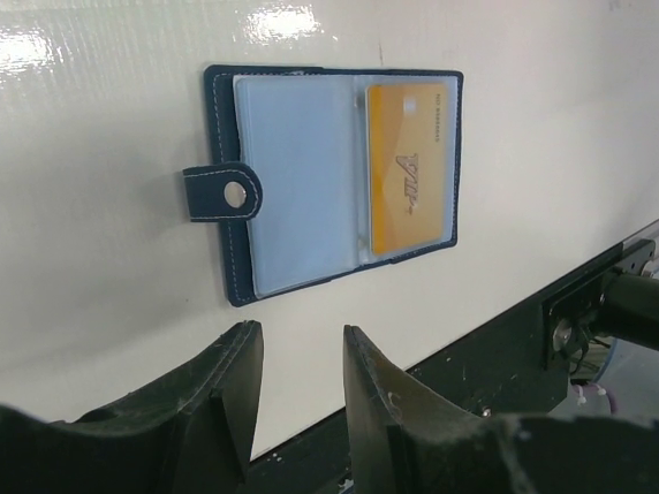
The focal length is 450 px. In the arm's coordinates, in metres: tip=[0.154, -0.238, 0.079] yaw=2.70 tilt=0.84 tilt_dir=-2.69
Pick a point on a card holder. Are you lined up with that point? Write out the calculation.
Card holder: pixel (311, 141)
Going straight down, the gripper lands at: (218, 282)
Gap right in the image ≈ 0.046 m
Gap up in the image ≈ 0.063 m
Image right, in the arm's axes = (cos(yaw), sin(yaw)) = (cos(2.70), sin(2.70)) = (-0.904, 0.427)
Image up, in the arm's axes = (-sin(yaw), cos(yaw)) = (-0.427, -0.904)
Move = gap right * image right + gap up * image up = 0.046 * (-0.904, 0.427) + 0.063 * (-0.427, -0.904) = (-0.068, -0.037) m
Target = tip + move = (0.154, -0.238) + (-0.068, -0.037) = (0.086, -0.275) m
Distance to move = sqrt((-0.068)^2 + (-0.037)^2) = 0.077 m
Lined up (within 0.02 m)? 0.077 >= 0.02, so no
